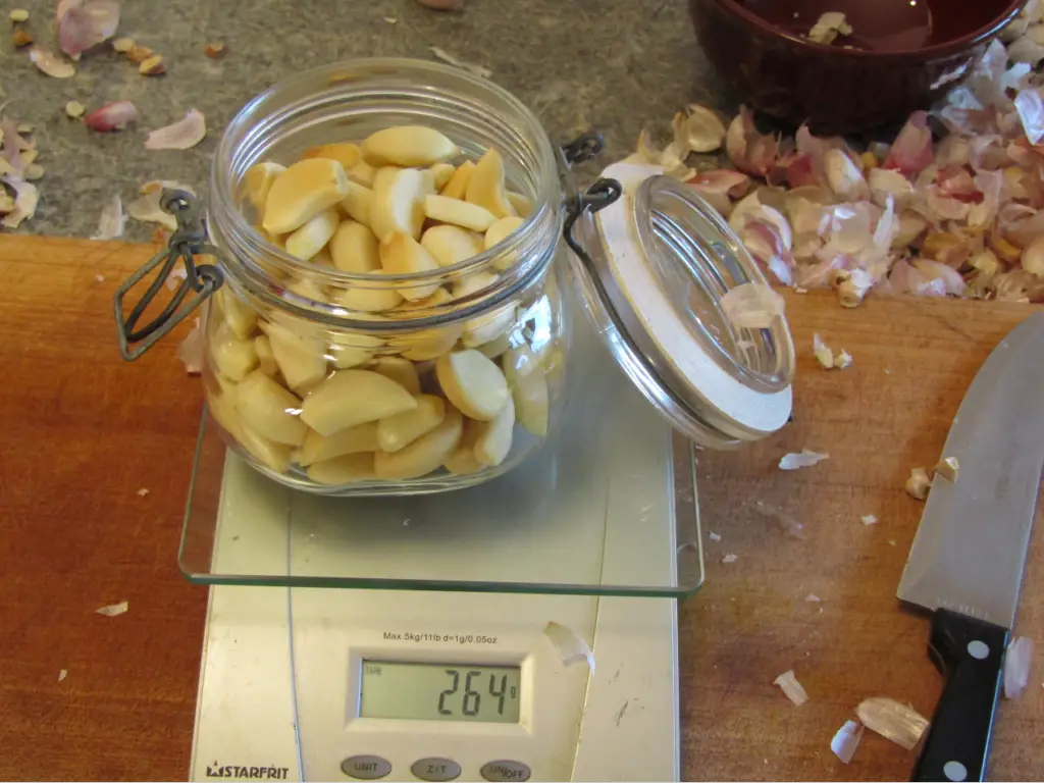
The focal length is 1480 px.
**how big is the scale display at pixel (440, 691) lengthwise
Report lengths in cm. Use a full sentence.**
Based on the photo, the length of the scale display at pixel (440, 691) is estimated at 4.4 cm.

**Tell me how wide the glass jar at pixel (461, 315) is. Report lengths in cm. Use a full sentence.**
For the glass jar at pixel (461, 315), the width is 11.8 cm.

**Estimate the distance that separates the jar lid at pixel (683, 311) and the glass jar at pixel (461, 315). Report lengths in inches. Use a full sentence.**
The estimated distance from the glass jar at pixel (461, 315) to the jar lid at pixel (683, 311) is 3.0 in.

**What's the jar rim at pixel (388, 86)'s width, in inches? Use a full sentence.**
From the image, the width of the jar rim at pixel (388, 86) is estimated at 3.9 in.

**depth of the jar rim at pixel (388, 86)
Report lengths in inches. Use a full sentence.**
Measured from the camera, the jar rim at pixel (388, 86) is 17.7 in away.

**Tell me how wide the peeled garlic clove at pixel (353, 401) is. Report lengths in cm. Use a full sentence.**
A gripper closing on the peeled garlic clove at pixel (353, 401) needs an opening of about 1.4 cm.

